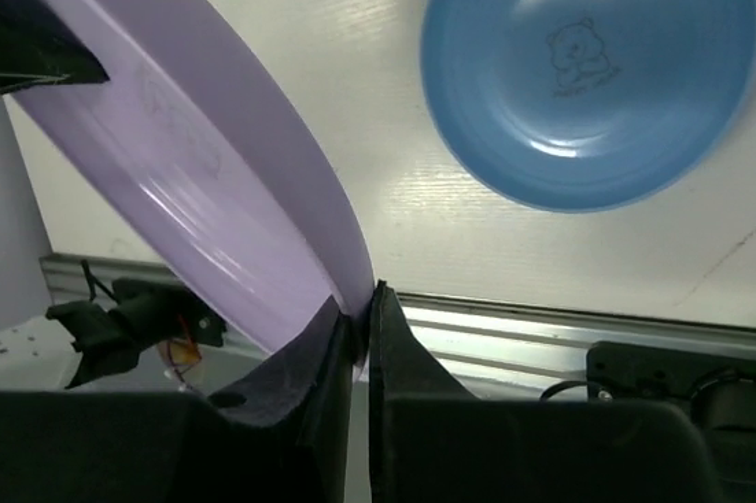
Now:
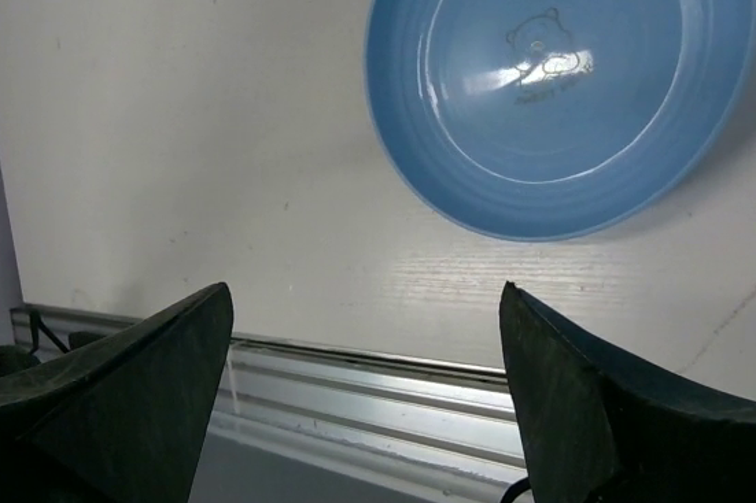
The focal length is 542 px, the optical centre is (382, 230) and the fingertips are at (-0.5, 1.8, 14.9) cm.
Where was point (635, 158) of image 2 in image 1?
[652, 145]
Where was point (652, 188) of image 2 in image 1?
[666, 173]
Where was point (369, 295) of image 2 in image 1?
[416, 246]
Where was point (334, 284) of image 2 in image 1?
[383, 237]
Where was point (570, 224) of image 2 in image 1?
[597, 198]
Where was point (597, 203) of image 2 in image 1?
[620, 181]
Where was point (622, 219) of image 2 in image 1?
[640, 199]
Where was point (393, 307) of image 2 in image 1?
[438, 256]
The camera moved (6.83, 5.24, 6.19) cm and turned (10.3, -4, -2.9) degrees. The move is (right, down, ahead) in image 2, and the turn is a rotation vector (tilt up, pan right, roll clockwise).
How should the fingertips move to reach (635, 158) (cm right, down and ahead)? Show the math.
Same point in image 1: (652, 145)
Lens distortion: small
With the camera's turn undone = (652, 145) rotated by (-10.3, 4, 2.9) degrees = (700, 257)
Disparity in y = 257 - 158 = 99 px
Pixels from centre = 257 - 230 = 27 px
Depth = (focal length * move down - pixels from centre * move ahead) / disparity = (542 * 5.24 - 27 * 6.19) / 99 = (2840.08 - 167.13) / 99 = 2672.95 / 99 = 27.0 cm
Right of the camera = (x - centre x) * depth / focal length = (635 - 382) * 27.0 / 542 = 12.6 cm
Down from the camera = (y - centre y) * depth / focal length = (158 - 230) * 27.0 / 542 = -3.6 cm
From the fingertips = (right, down, depth) - fingertips = (12.6, -3.6, 27.0) - (-0.5, 1.8, 14.9) = (13.1, -5.4, 12.1) cm
Would closing now pinch that exact spot? no
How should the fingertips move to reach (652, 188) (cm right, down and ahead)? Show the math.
Same point in image 1: (666, 173)
Lens distortion: small
With the camera's turn undone = (666, 173) rotated by (-10.3, 4, 2.9) degrees = (716, 286)
Disparity in y = 286 - 188 = 98 px
Pixels from centre = 286 - 230 = 56 px
Depth = (focal length * move down - pixels from centre * move ahead) / disparity = (542 * 5.24 - 56 * 6.19) / 98 = (2840.08 - 346.64) / 98 = 2493.44 / 98 = 25.4 cm
Right of the camera ≈ 12.8 cm
Down from the camera ≈ -2.0 cm
From the fingertips = (right, down, depth) - fingertips = (12.8, -2.0, 25.4) - (-0.5, 1.8, 14.9) = (13.3, -3.8, 10.5) cm
Would closing now pinch that exact spot? no
